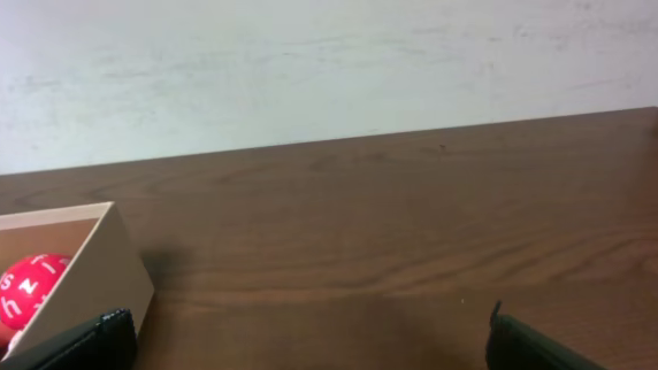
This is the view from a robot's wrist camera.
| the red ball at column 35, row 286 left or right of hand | Left. |
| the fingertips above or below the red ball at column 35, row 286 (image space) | Below. |
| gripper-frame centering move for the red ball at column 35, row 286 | 205 mm to the left and 101 mm down. |
